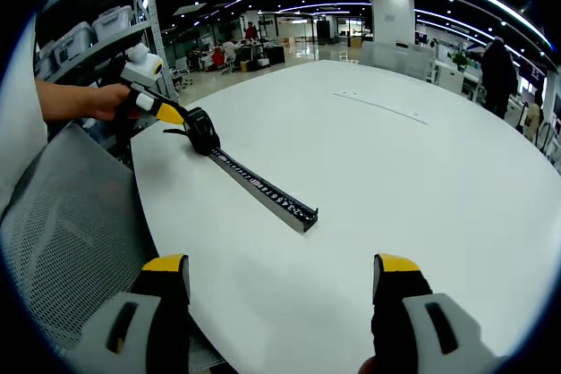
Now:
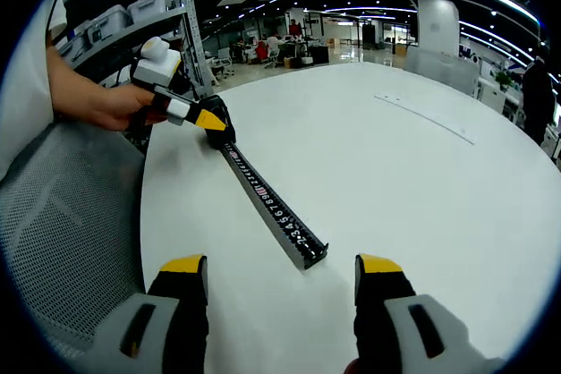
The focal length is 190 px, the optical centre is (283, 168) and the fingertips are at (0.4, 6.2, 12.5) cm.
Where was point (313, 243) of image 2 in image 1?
[306, 211]
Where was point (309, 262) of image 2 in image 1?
[307, 225]
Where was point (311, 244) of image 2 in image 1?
[305, 212]
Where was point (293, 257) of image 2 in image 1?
[293, 226]
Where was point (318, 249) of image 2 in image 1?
[311, 214]
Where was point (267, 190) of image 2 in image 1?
[261, 181]
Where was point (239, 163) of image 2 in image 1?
[229, 164]
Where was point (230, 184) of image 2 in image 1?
[226, 184]
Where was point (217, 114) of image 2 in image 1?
[203, 124]
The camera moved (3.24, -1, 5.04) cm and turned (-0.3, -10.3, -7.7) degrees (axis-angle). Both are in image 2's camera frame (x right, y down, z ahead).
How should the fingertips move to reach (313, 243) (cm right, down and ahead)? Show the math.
In image 1: (306, 211)
Lens distortion: too large to triangulate
Depth by eye ≈ 15.3 cm
Right of the camera ≈ 2.6 cm
Down from the camera ≈ 6.5 cm
Offset = (right, down, depth) − fingertips = (2.6, 6.5, 15.3) − (0.4, 6.2, 12.5) = (2.2, 0.3, 2.8) cm
Between the fingers? no
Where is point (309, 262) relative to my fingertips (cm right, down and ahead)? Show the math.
In image 1: (307, 225)
Lens distortion: too large to triangulate
Depth by eye ≈ 14.3 cm
Right of the camera ≈ 2.2 cm
Down from the camera ≈ 7.8 cm
Offset = (right, down, depth) − fingertips = (2.2, 7.8, 14.3) − (0.4, 6.2, 12.5) = (1.8, 1.6, 1.8) cm
Between the fingers? no
